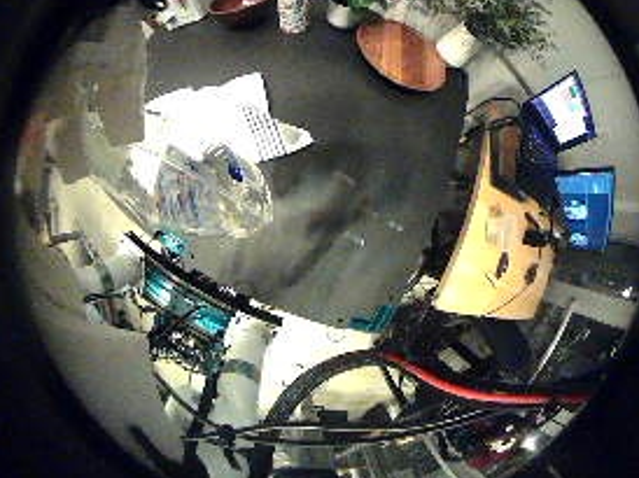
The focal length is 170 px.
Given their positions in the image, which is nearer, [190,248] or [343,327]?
[190,248]

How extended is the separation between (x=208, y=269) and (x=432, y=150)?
585 mm

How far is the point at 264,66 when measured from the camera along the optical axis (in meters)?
0.26

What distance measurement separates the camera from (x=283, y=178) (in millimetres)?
324

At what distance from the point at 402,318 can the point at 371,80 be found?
141.3 cm

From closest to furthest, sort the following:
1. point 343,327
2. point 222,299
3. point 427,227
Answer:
point 427,227, point 343,327, point 222,299

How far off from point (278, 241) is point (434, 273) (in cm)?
120.8

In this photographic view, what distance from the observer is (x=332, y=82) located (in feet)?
0.93

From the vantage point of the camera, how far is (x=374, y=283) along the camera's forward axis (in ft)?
1.27

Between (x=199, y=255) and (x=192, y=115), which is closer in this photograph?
(x=192, y=115)

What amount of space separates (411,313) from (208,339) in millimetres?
1316

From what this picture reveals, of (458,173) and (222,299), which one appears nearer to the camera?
(222,299)

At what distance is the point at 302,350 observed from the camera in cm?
143.2

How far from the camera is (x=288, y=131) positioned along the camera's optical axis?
0.923 feet

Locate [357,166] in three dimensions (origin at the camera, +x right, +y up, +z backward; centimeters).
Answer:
(7.8, 14.6, -32.9)

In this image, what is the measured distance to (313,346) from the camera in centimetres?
143.7

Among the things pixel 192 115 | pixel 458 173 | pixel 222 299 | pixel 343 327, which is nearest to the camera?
pixel 192 115

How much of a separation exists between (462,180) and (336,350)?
166.3 cm

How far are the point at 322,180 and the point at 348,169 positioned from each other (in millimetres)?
58

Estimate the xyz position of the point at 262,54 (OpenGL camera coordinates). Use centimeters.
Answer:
(-14.8, 41.4, -25.3)

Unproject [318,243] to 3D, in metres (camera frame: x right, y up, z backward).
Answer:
(-0.002, -0.010, -0.357)

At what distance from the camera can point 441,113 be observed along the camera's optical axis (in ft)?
1.02

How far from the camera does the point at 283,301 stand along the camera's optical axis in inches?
14.91
